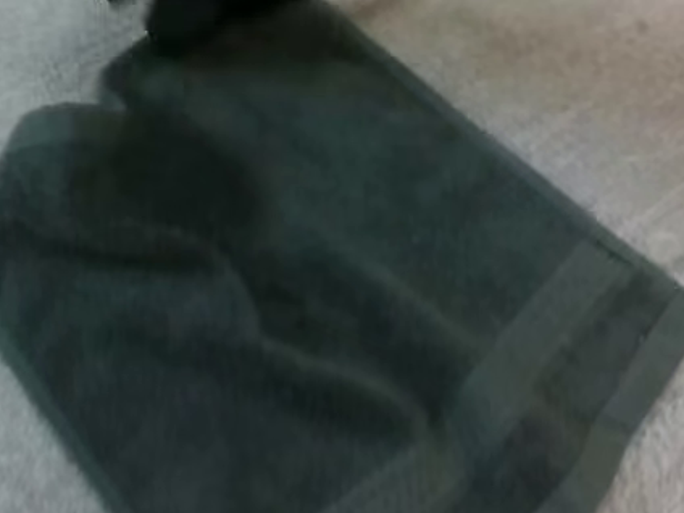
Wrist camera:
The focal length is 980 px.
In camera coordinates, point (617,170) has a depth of 472mm.
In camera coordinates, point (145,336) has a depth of 374mm.
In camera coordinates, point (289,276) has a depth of 399mm.
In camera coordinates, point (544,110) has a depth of 476mm.
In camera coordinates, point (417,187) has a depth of 436mm.
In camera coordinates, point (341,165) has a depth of 431mm.
